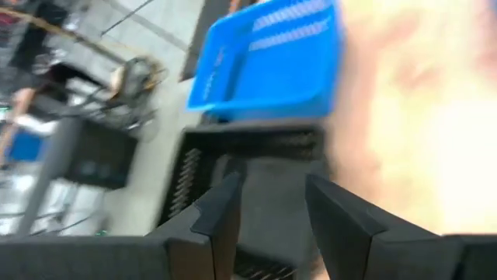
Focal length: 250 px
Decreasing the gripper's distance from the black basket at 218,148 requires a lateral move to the left.
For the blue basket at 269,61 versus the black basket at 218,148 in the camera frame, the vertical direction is up.
